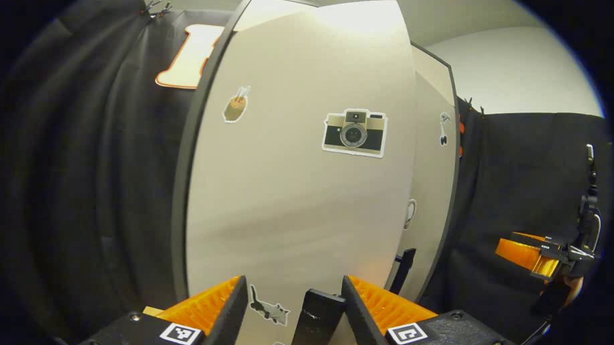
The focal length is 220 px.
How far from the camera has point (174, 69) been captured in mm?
532

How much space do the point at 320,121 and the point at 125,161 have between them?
0.613 m

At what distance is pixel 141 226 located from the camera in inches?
19.24

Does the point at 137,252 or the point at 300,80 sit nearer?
the point at 300,80

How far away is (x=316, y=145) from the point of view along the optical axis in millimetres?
157

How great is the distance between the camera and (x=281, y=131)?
171mm

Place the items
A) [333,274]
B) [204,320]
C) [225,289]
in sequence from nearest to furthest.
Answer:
[204,320], [225,289], [333,274]

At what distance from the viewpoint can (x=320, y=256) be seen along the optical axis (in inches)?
5.76

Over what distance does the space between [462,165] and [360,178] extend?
0.787 metres

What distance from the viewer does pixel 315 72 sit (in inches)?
6.46

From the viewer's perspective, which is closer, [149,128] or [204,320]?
[204,320]

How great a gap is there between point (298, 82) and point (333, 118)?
0.052 m

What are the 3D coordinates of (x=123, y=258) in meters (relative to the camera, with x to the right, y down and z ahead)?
(-0.559, 0.289, 0.422)

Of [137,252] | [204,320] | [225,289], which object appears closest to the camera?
[204,320]

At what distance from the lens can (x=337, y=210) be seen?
146 millimetres

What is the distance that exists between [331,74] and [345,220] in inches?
5.12

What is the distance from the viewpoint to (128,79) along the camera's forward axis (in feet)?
1.416

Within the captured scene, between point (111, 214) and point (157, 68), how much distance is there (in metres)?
0.538

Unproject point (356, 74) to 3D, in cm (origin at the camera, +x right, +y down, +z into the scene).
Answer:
(4.0, -8.7, 14.9)

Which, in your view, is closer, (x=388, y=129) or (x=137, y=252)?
(x=388, y=129)

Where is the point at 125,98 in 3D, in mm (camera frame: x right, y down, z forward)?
(-540, -270, 439)

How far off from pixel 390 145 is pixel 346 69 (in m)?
0.079

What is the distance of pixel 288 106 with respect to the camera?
0.561 feet
